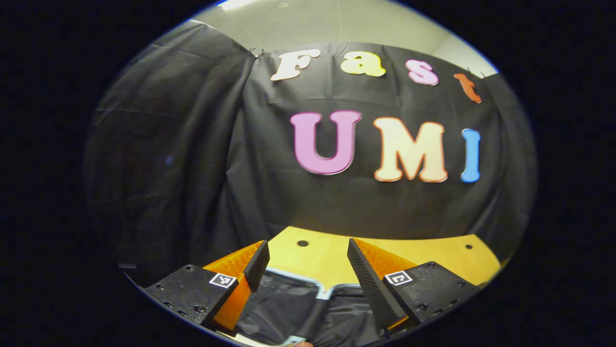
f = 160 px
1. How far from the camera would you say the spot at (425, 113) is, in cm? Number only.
45.5
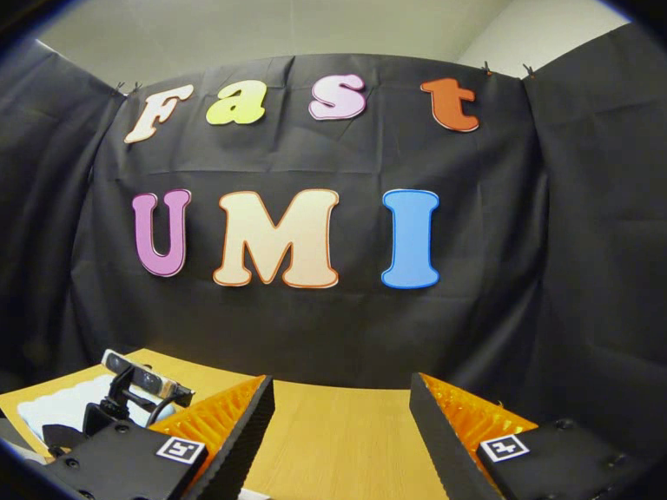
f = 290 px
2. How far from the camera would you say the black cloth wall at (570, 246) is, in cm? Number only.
62.6
